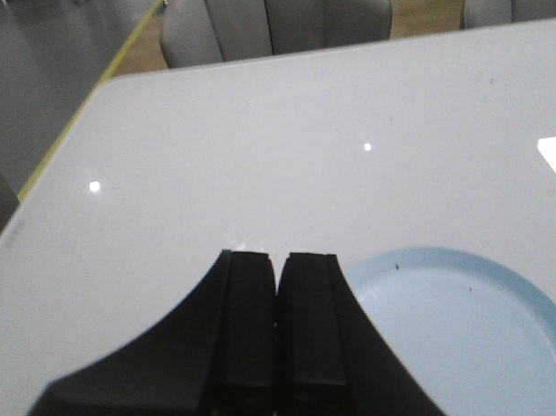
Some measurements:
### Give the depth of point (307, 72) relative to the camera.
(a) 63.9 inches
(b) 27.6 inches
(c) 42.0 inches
b

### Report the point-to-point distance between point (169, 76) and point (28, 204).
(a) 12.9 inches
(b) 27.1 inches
a

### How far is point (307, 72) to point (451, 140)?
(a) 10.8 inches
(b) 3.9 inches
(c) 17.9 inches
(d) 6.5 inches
a

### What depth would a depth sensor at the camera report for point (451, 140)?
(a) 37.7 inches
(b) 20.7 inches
b

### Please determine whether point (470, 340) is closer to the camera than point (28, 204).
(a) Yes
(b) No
a

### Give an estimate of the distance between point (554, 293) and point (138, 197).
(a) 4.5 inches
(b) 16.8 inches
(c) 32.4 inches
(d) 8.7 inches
b

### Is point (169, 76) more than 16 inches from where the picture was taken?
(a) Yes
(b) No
a

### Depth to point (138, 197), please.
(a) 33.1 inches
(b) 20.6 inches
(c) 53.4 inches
b

